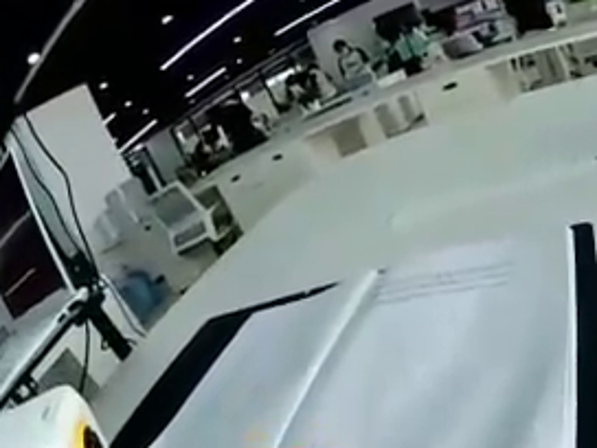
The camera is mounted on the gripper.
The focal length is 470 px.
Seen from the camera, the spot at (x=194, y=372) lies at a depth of 50 cm.
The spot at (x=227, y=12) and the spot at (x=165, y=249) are 318 cm apart.
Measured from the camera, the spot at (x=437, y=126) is 103 cm away.
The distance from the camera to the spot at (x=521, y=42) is 257 cm.
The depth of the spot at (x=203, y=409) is 40 cm.
